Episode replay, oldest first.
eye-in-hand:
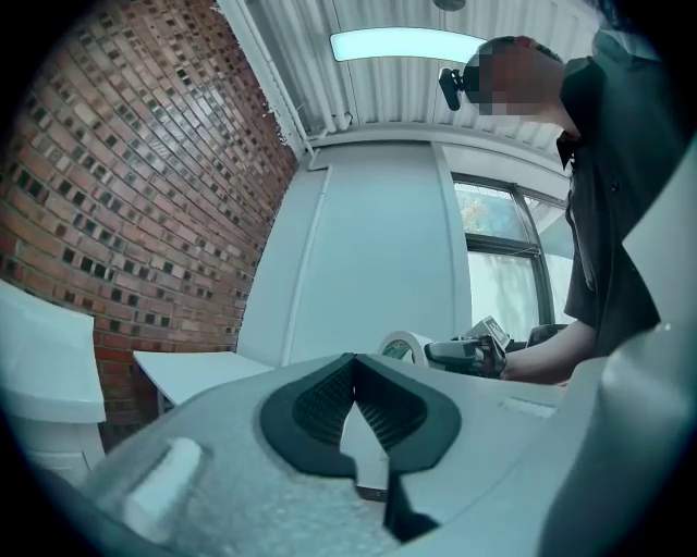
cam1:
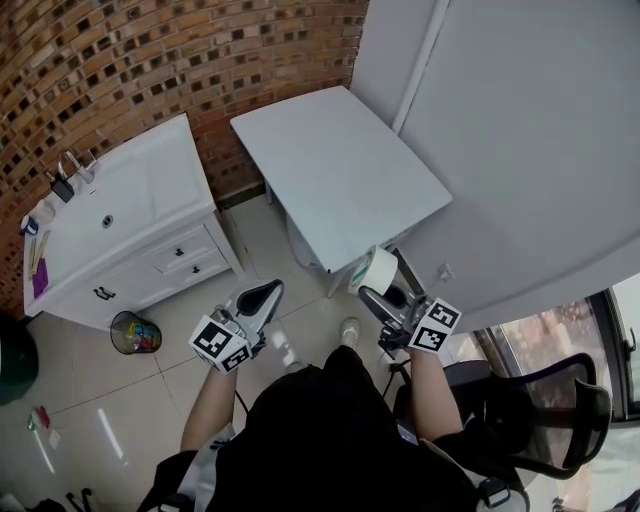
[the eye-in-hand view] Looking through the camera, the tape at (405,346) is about 25.7 centimeters away.
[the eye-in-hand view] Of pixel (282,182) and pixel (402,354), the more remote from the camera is pixel (282,182).
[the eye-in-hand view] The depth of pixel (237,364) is 69.3 centimeters.
